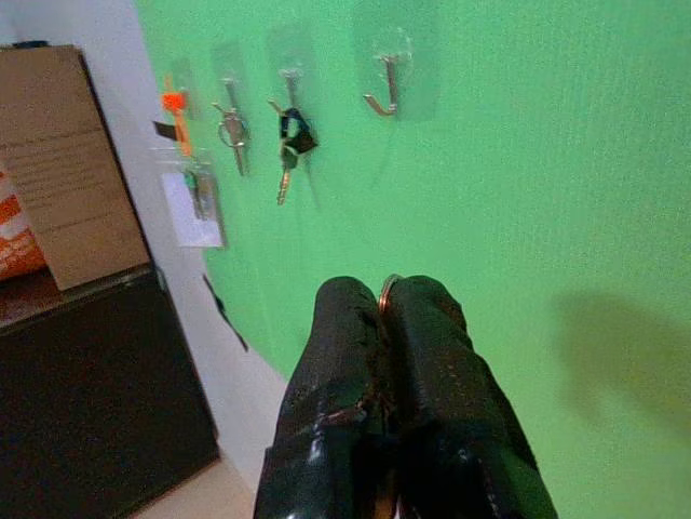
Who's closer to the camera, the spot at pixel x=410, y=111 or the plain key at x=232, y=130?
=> the spot at pixel x=410, y=111
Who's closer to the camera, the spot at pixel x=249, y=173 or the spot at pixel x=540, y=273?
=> the spot at pixel x=540, y=273
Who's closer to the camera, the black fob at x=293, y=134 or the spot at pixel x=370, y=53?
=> the spot at pixel x=370, y=53
